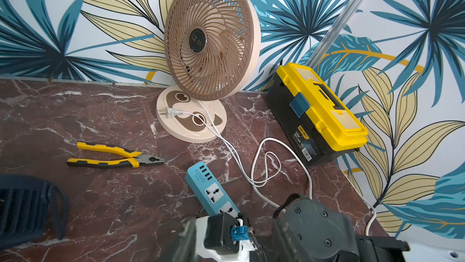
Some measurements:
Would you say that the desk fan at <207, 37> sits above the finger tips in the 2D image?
Yes
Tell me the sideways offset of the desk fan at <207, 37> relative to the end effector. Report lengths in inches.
2.1 in to the left
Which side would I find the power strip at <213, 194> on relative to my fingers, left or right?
Left
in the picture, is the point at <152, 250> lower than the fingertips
Yes
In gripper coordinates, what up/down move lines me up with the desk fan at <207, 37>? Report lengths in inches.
2.8 in up
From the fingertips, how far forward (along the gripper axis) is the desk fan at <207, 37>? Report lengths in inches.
13.4 in
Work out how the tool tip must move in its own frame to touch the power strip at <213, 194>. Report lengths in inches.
1.7 in to the left, 8.9 in down, 9.0 in forward
